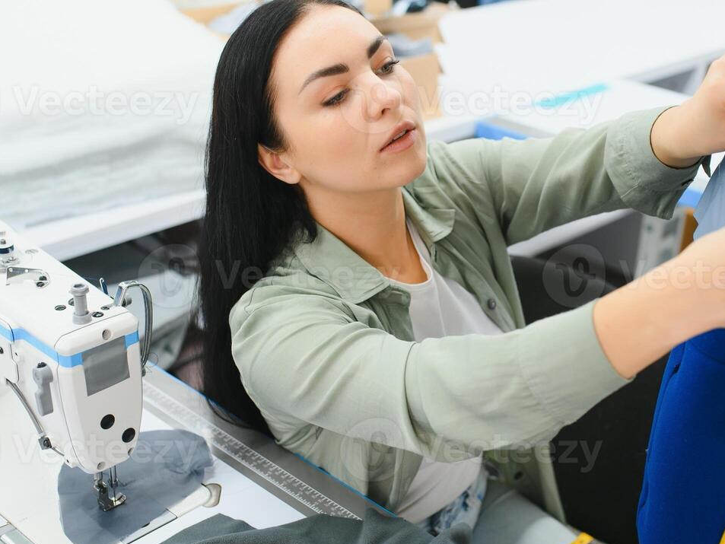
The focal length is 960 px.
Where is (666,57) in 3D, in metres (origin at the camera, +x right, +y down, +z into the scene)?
(0.77, -0.55, 2.43)

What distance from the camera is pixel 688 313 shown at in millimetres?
764

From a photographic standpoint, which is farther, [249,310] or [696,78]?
[696,78]

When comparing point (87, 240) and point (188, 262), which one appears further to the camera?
point (188, 262)

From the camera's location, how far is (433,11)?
261 centimetres

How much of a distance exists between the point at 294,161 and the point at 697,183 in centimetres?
77

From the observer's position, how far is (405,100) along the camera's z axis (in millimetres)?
1178

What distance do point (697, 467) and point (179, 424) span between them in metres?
0.68

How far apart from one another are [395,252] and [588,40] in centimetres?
154

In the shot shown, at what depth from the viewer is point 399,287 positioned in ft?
4.04

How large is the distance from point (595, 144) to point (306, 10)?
413 mm

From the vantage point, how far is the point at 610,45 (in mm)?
2565

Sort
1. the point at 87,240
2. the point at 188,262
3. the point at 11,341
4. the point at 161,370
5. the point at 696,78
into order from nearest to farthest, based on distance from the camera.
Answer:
1. the point at 11,341
2. the point at 161,370
3. the point at 87,240
4. the point at 188,262
5. the point at 696,78

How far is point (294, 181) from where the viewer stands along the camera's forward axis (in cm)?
122

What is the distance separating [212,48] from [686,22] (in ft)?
4.88

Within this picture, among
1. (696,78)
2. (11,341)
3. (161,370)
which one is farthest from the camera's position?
(696,78)

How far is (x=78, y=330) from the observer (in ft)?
3.34

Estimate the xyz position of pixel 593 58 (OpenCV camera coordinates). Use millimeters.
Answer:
(591, -545, 2448)

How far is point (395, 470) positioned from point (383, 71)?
500mm

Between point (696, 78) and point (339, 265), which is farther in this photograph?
point (696, 78)

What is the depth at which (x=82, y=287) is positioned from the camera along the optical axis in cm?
106

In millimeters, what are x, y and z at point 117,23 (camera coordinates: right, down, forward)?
(-494, -503, 2006)

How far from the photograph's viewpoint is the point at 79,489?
1185 millimetres
